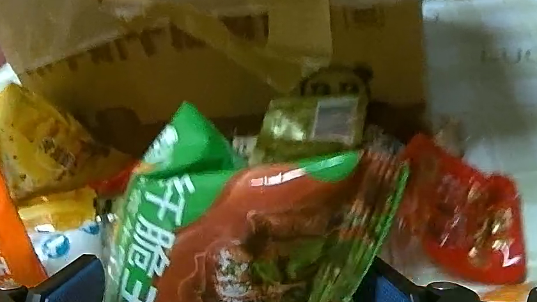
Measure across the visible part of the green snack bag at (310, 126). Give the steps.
Real size ~ 5.8 cm
Edges: (260, 131), (364, 121)
Size in the image = sqrt((364 - 260)**2 + (131 - 121)**2) = 104 px
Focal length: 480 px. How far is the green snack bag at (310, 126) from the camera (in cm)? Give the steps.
Distance from the camera = focal length * real size / size in the image = 480 * 5.8 / 104 = 26.8 cm
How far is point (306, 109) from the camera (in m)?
0.268
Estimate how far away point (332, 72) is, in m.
0.261
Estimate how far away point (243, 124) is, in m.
0.303
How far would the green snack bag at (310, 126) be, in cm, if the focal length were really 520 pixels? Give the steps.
Distance from the camera = focal length * real size / size in the image = 520 * 5.8 / 104 = 29.0 cm
